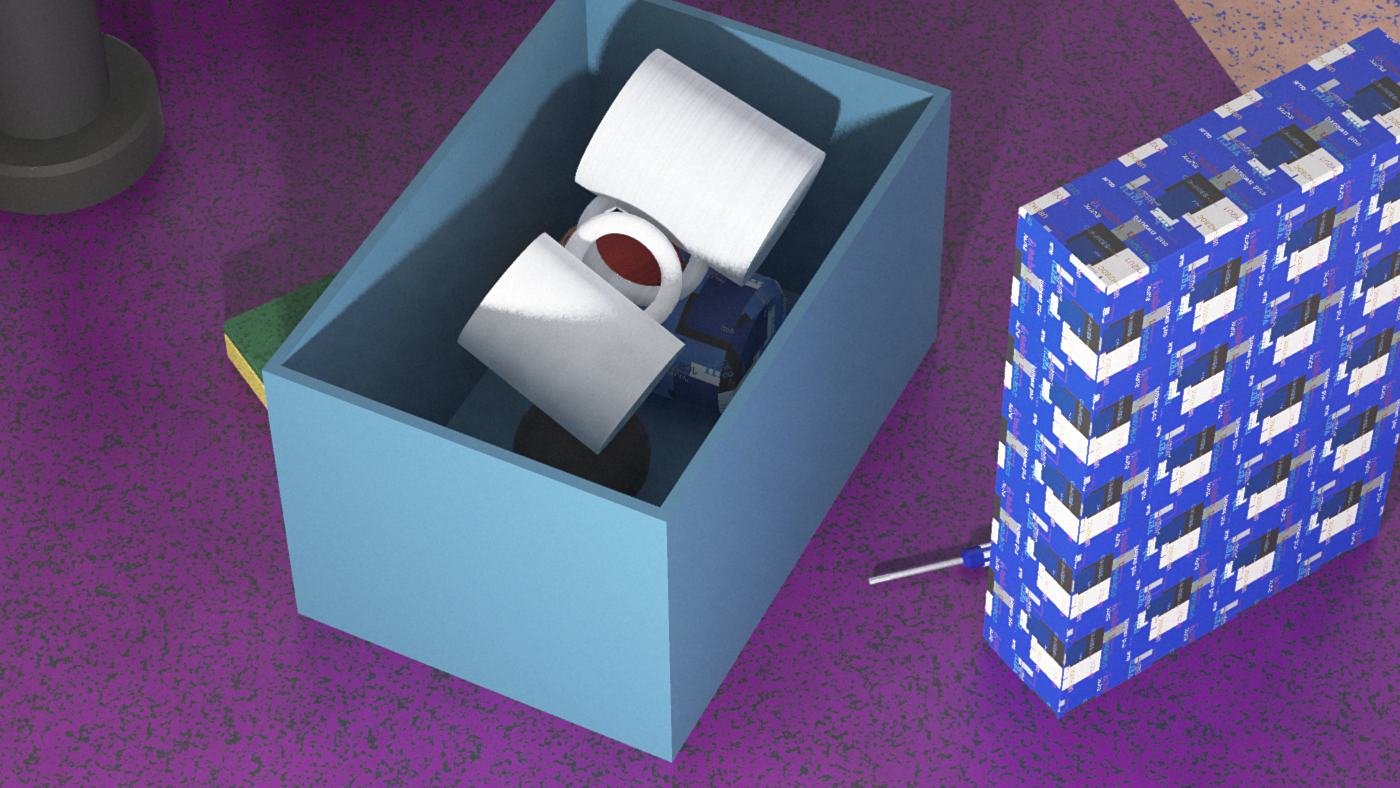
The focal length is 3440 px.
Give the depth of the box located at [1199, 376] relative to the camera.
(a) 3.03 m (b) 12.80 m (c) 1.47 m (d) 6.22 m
(c) 1.47 m
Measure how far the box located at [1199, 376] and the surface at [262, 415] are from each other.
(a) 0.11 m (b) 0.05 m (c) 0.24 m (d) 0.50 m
(d) 0.50 m
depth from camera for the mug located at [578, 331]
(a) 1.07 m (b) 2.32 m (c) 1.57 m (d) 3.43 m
(c) 1.57 m
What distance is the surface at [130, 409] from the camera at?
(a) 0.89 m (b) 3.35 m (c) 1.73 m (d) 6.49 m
(c) 1.73 m
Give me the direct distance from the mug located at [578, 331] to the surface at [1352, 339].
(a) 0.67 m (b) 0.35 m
(b) 0.35 m
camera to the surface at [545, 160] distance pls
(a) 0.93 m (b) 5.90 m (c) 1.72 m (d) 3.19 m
(c) 1.72 m
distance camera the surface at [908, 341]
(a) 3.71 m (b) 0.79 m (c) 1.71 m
(c) 1.71 m
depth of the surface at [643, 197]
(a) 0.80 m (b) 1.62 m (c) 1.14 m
(b) 1.62 m
